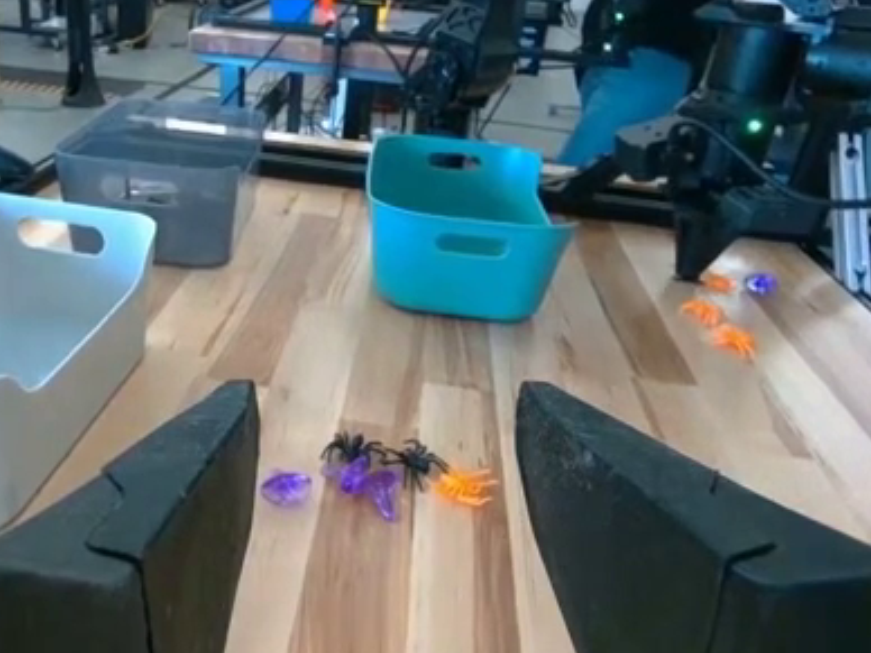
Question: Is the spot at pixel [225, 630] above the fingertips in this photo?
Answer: no

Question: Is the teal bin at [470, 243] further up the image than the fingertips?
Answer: yes

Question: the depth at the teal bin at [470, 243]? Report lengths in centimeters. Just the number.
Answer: 48.7

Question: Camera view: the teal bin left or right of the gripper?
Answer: right

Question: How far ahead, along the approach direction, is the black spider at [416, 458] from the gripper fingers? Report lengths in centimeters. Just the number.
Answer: 22.5

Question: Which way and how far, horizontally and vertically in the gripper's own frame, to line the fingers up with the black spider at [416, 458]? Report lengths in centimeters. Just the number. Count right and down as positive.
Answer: 3.4, 15.1

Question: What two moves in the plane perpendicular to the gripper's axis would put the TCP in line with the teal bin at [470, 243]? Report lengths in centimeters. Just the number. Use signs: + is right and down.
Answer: 8.3, 7.9

